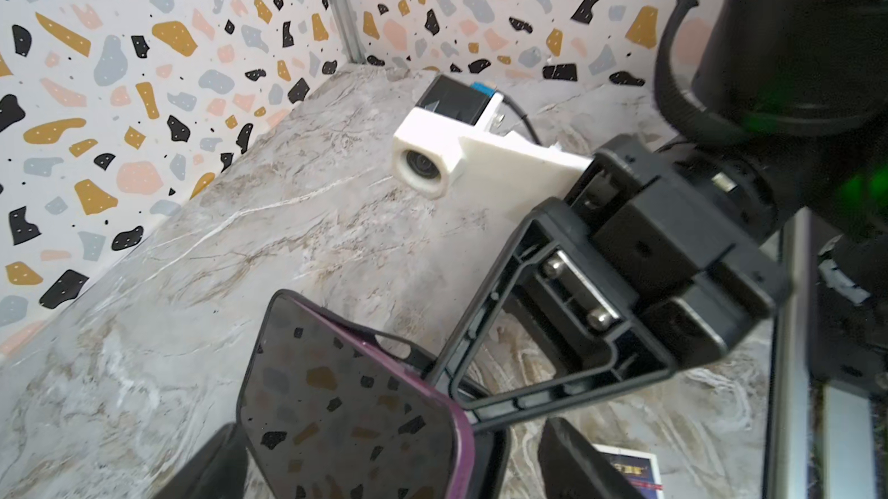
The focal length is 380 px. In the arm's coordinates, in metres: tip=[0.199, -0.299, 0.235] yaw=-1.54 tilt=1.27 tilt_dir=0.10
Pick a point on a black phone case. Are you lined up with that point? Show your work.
Black phone case: pixel (493, 463)
Where the gripper would land, going straight down: (405, 476)
Offset right in the picture ≈ 0.025 m
Offset up in the picture ≈ 0.008 m
Picture right, in the arm's axes = (cos(yaw), sin(yaw)) = (cos(-1.54), sin(-1.54)) = (0.031, -1.000)
Picture up, in the arm's axes = (-sin(yaw), cos(yaw)) = (1.000, 0.031)
Move = offset right · picture right + offset up · picture up = 0.025 · (0.031, -1.000) + 0.008 · (1.000, 0.031) = (0.009, -0.025) m
New position = tip + move = (0.199, -0.299) + (0.009, -0.025) = (0.208, -0.324) m
Length of the move = √(0.009² + (-0.025)²) = 0.027 m
Lined up (within 0.02 m)? 0.027 ≥ 0.02, so no
